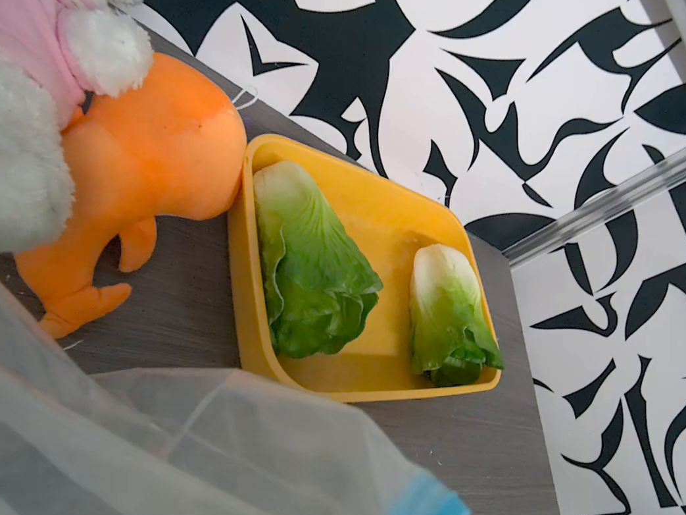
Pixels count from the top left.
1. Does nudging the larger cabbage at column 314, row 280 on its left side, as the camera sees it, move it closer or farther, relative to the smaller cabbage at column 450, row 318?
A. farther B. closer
B
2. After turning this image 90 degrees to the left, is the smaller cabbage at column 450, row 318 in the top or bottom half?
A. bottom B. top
B
